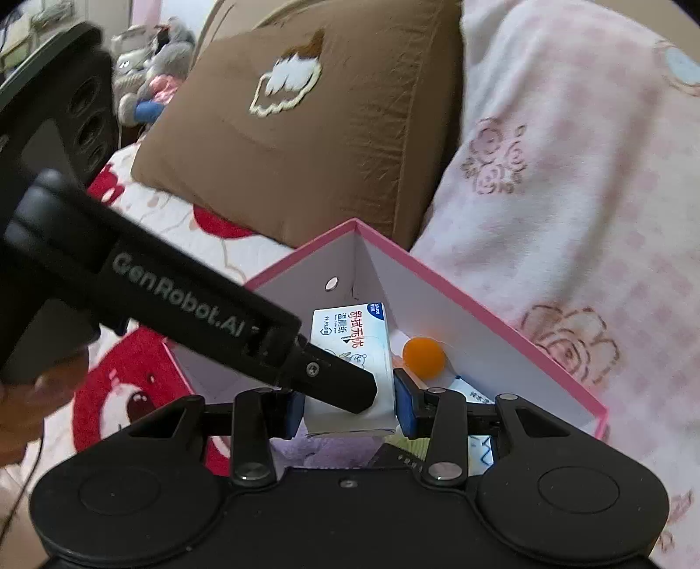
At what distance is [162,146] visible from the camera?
48.3cm

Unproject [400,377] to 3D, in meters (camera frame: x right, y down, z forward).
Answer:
(0.021, 0.029, 0.124)

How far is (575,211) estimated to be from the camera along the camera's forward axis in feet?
0.61

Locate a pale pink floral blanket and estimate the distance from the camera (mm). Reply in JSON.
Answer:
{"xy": [569, 175], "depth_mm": 179}

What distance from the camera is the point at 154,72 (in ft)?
2.55

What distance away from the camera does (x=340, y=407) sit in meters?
0.12

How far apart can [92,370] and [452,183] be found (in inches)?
18.13

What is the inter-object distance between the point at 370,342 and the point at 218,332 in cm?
7.9

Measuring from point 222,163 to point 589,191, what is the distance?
44.4 centimetres

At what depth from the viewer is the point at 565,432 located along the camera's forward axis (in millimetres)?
65

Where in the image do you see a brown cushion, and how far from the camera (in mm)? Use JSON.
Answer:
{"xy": [306, 145], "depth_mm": 328}

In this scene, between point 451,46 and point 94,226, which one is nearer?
point 94,226

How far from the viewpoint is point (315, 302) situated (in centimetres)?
34.1

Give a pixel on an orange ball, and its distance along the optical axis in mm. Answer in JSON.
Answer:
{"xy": [423, 357], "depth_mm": 294}

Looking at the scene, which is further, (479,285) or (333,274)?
(333,274)

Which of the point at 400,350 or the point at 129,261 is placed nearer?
the point at 129,261

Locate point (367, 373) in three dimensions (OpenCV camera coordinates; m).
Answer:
(0.007, 0.026, 0.120)

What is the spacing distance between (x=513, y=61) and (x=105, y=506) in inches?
12.48

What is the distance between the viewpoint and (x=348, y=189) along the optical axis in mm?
325

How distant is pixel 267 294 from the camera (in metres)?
0.28
